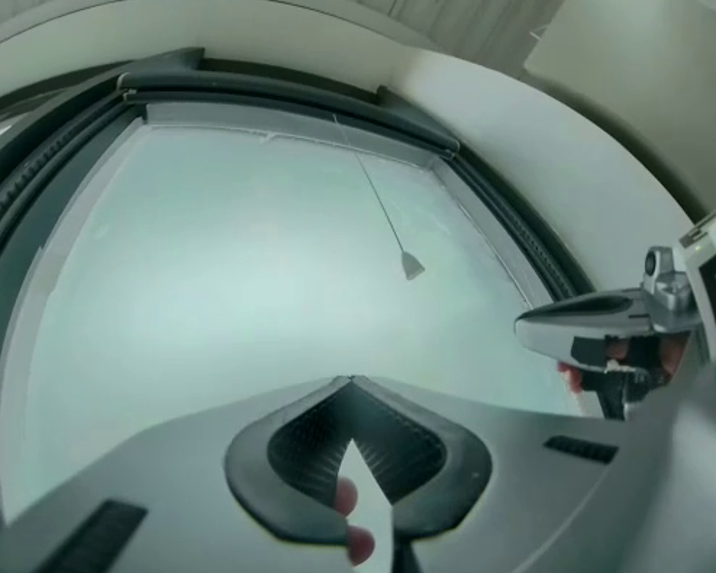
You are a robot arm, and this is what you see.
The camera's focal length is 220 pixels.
The z-distance from the camera to the surface at column 439, row 150 is 516mm.
The z-distance from the camera to the surface at column 163, row 409 is 117mm.
Taking depth into account, the surface at column 248, row 292 and the surface at column 439, row 150 are 594mm apart.
